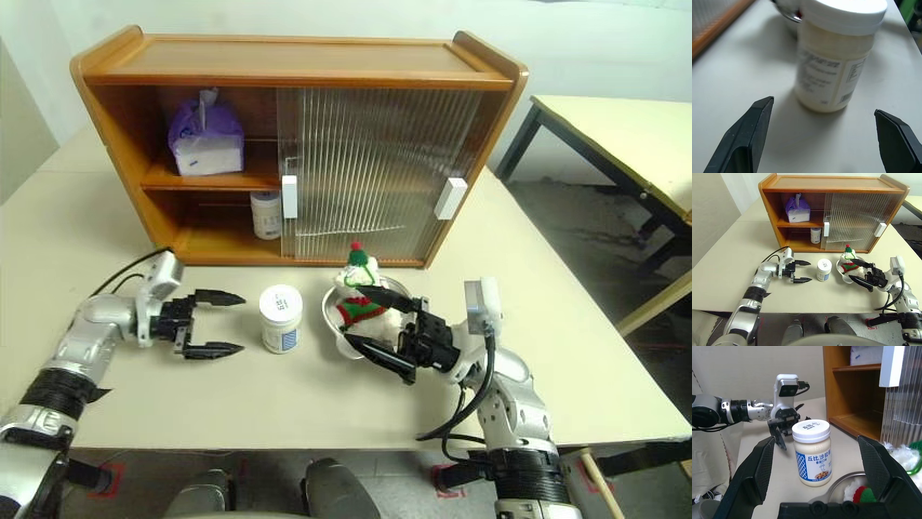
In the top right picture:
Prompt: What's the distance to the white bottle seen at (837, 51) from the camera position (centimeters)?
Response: 13.0 centimeters.

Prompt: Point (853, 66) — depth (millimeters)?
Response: 138 millimeters.

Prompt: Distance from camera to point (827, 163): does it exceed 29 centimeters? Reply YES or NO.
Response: NO.

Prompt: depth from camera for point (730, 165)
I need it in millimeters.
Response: 64 millimeters.

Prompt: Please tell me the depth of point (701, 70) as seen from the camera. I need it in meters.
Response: 0.197 meters.

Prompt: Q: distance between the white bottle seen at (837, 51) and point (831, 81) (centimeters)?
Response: 2.5 centimeters.

